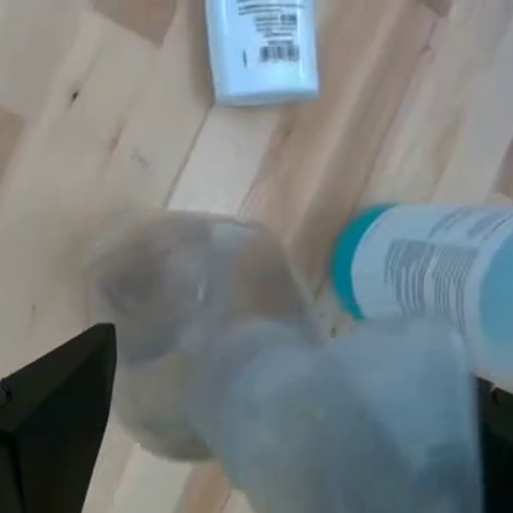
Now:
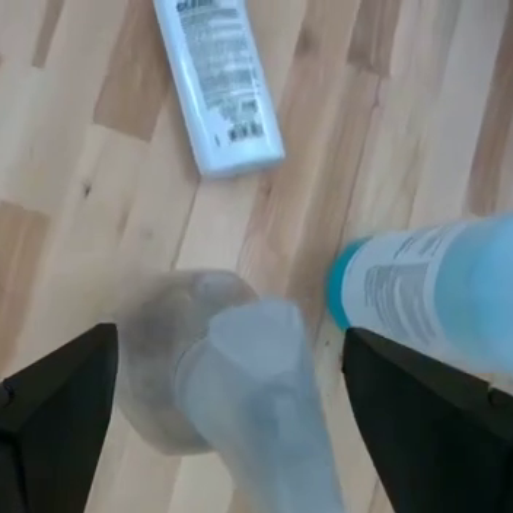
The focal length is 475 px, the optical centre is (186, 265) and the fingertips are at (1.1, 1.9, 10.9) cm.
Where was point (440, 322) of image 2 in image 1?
[481, 320]
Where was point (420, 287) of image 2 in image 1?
[462, 275]
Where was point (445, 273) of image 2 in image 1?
[499, 265]
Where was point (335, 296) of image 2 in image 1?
[344, 265]
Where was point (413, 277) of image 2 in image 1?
[454, 262]
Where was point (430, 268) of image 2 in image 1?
[481, 256]
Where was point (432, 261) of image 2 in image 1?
[483, 248]
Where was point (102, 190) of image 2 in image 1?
[93, 98]
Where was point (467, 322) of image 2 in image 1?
[512, 326]
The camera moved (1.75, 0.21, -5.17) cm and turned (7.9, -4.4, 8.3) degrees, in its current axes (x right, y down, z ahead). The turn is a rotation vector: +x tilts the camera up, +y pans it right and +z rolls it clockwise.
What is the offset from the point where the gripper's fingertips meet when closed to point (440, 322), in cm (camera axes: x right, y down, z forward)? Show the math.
Same point in image 1: (481, 320)
Lens distortion: small
Corrected for the turn = (481, 320) rotated by (-7.9, 4.4, -8.3) degrees = (551, 343)
Shift in x = 551 - 440 = 111 px
Pixels from centre = 551 - 186 = 365 px
Depth = (focal length * move right - pixels from centre * move ahead) / shift = (475 * 1.75 - 365 * (-5.17)) / 111 = (831.25 - (-1887.05)) / 111 = 2718.3 / 111 = 24.5 cm
Right of the camera = (x - centre x) * depth / focal length = (440 - 186) * 24.5 / 475 = 13.1 cm
Down from the camera = (y - centre y) * depth / focal length = (322 - 265) * 24.5 / 475 = 2.9 cm
Offset = (right, down, depth) - fingertips = (13.1, 2.9, 24.5) - (1.1, 1.9, 10.9) = (12.0, 1.0, 13.6) cm
Between the fingers? no
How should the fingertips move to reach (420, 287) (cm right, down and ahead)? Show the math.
Same point in image 1: (462, 275)
Lens distortion: small
Corrected for the turn = (462, 275) rotated by (-7.9, 4.4, -8.3) degrees = (519, 298)
Shift in x = 519 - 420 = 99 px
Pixels from centre = 519 - 186 = 333 px
Depth = (focal length * move right - pixels from centre * move ahead) / shift = (475 * 1.75 - 333 * (-5.17)) / 99 = (831.25 - (-1721.61)) / 99 = 2552.86 / 99 = 25.8 cm
Right of the camera = (x - centre x) * depth / focal length = (420 - 186) * 25.8 / 475 = 12.7 cm
Down from the camera = (y - centre y) * depth / focal length = (287 - 265) * 25.8 / 475 = 1.2 cm
Offset = (right, down, depth) - fingertips = (12.7, 1.2, 25.8) - (1.1, 1.9, 10.9) = (11.6, -0.7, 14.9) cm
Between the fingers? no
